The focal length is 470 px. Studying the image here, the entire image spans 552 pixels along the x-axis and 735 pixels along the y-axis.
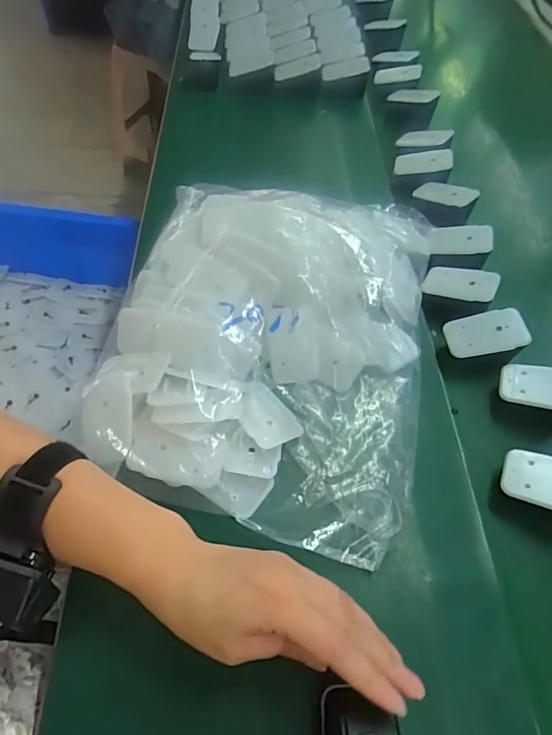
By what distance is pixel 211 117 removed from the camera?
741 millimetres

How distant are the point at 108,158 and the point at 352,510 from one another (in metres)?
1.664

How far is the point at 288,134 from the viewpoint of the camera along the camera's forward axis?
712mm

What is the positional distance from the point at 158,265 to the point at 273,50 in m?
0.439

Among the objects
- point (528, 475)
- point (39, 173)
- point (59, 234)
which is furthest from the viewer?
point (39, 173)

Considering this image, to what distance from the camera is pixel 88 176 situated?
163.4 centimetres

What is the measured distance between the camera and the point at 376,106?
664 mm

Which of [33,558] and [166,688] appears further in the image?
[166,688]

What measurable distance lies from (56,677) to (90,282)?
58.3 centimetres

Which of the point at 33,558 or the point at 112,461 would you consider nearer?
the point at 33,558

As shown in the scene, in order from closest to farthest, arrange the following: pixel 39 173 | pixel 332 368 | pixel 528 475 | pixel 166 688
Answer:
pixel 166 688 → pixel 528 475 → pixel 332 368 → pixel 39 173

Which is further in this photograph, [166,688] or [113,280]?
[113,280]

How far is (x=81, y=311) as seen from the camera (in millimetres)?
732

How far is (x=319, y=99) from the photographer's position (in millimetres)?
660

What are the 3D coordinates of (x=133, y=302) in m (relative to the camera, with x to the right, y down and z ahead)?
(-0.125, -0.057, 0.413)

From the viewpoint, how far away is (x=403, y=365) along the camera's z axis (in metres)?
0.415

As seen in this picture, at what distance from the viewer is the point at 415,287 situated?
0.459 metres

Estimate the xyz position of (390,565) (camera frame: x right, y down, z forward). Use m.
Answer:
(0.081, 0.140, 0.332)

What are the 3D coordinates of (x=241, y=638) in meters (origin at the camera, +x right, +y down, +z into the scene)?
(-0.018, 0.146, 0.253)

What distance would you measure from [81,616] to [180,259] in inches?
11.58

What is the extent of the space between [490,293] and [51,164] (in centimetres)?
174.1

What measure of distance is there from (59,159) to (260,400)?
67.24 inches

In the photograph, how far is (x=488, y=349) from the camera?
1.369ft
